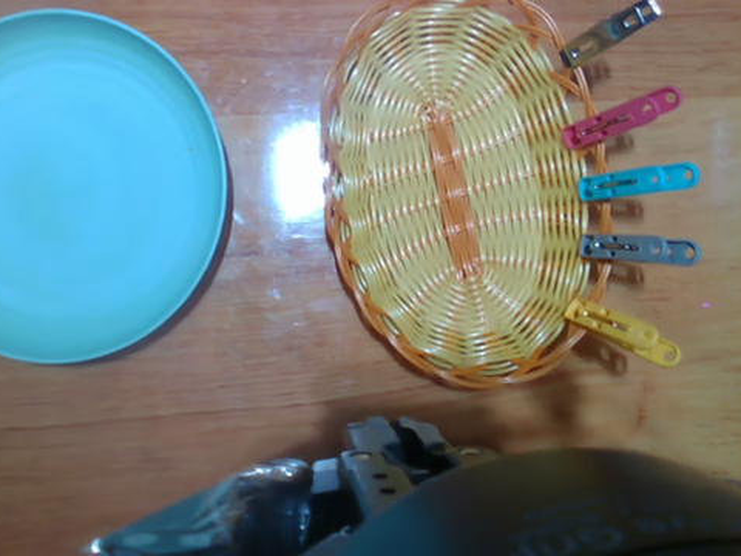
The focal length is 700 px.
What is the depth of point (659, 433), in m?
0.406
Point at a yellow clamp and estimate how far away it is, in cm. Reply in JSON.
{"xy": [619, 326], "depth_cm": 34.8}
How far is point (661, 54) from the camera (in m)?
0.405
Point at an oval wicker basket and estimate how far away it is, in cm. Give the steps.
Pixel: (457, 218)
Edge pixels: (328, 199), (576, 188)
Apparent span = sqrt((576 - 328)^2 + (199 - 188)^2) = 248 px
Real span ≈ 13.7 cm
Distance = focal length * real span / apparent span = 700 * 13.7 / 248 = 38.7 cm
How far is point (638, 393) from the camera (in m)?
0.406
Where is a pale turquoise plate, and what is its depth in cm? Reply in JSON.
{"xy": [56, 162], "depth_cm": 42.3}
